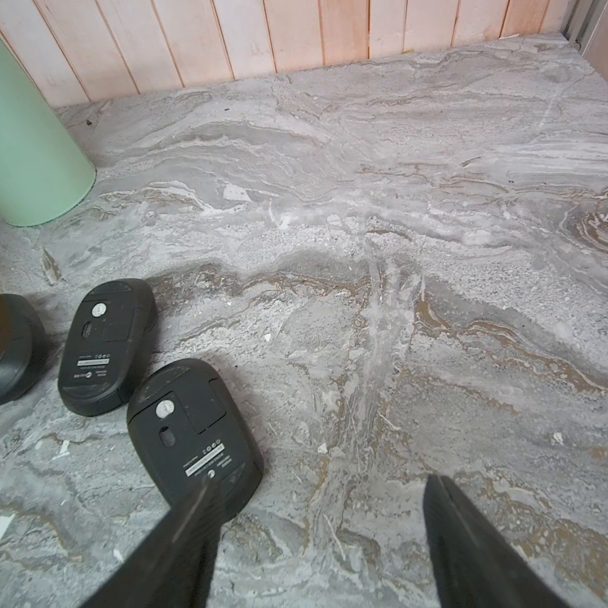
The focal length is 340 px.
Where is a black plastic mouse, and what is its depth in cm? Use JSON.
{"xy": [110, 340], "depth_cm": 24.2}
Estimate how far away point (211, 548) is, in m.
0.094
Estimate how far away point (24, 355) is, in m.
0.241
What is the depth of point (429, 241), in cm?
29.7
